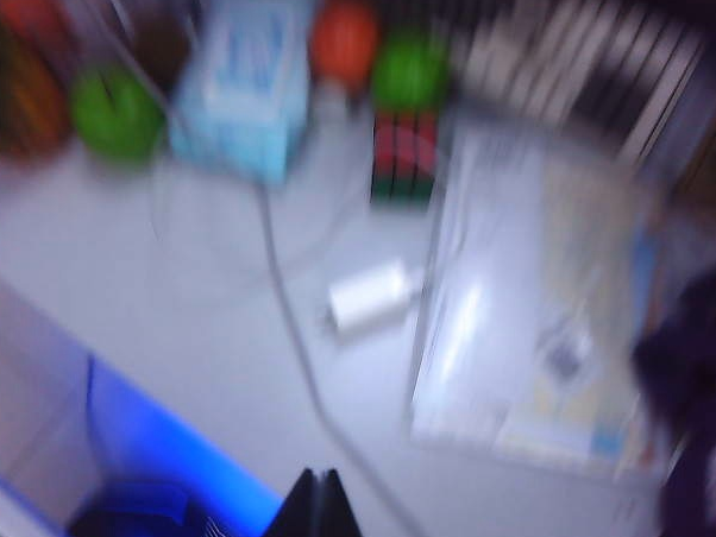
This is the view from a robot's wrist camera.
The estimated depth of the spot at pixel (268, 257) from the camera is 0.52m.
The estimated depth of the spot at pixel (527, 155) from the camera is 0.54m.
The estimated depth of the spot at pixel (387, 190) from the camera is 0.51m.
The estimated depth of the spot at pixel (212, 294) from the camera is 0.50m.
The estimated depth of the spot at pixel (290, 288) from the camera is 0.51m.
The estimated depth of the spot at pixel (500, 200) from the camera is 0.53m.
